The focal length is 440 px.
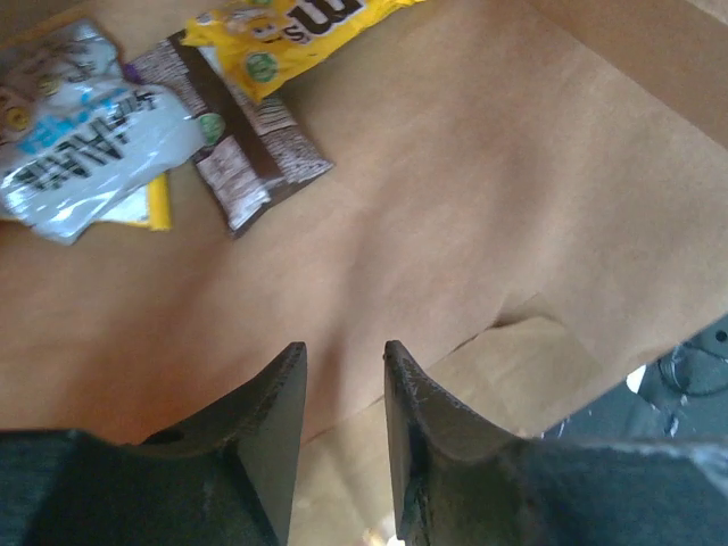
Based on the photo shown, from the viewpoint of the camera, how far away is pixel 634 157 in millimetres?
239

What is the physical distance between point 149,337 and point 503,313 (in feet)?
0.60

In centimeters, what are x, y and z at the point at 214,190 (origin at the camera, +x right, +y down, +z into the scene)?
(-7.9, -4.4, 22.3)

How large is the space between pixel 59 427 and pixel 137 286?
78 mm

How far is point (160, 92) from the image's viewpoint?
21.6cm

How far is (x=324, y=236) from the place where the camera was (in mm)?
222

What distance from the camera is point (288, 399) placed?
0.11m

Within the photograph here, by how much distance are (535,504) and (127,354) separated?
23.7 centimetres

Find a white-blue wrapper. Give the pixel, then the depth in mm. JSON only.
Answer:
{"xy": [85, 137], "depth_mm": 205}

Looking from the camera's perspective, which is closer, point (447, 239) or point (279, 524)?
point (279, 524)

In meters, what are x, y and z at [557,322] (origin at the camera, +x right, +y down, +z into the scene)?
(0.100, 0.024, 0.233)

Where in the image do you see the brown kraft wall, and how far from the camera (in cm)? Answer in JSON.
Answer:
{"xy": [489, 171], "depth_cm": 24.0}

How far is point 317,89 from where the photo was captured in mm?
238

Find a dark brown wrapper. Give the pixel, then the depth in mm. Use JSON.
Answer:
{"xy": [245, 149], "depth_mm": 221}

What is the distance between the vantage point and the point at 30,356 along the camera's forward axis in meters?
0.22

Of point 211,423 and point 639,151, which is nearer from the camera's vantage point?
point 211,423

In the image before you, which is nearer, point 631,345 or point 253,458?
point 253,458

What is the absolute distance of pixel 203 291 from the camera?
0.23 m

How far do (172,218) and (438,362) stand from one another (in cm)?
15.7

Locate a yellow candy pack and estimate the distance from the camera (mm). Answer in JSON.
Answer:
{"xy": [297, 27], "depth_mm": 228}

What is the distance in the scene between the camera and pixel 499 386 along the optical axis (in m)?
0.22
